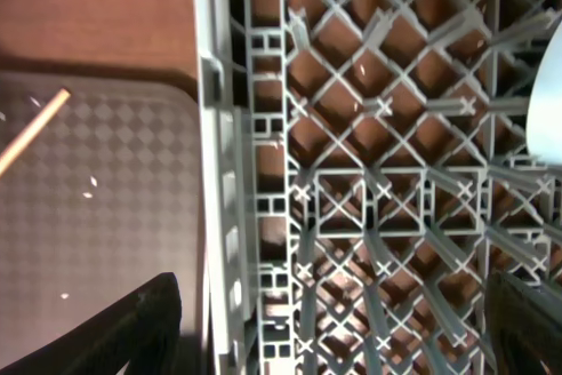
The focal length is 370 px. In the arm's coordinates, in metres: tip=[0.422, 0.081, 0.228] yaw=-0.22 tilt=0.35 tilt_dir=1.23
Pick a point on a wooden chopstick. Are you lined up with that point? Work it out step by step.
Wooden chopstick: at (10, 156)
Spot straight below the gripper: (326, 187)
Gap right in the image ~ -0.271 m
Gap up in the image ~ 0.024 m
Image right, in the arm's axes = (cos(yaw), sin(yaw)) = (cos(-0.22), sin(-0.22)) = (0.976, -0.218)
Image up, in the arm's axes = (-sin(yaw), cos(yaw)) = (0.218, 0.976)
Move = gap right * image right + gap up * image up = -0.271 * (0.976, -0.218) + 0.024 * (0.218, 0.976) = (-0.259, 0.083) m
New position = tip + move = (0.422, 0.081) + (-0.259, 0.083) = (0.163, 0.164) m
Distance to move = sqrt((-0.259)**2 + 0.083**2) = 0.272 m
Lined up (within 0.02 m)? 0.272 >= 0.02, so no
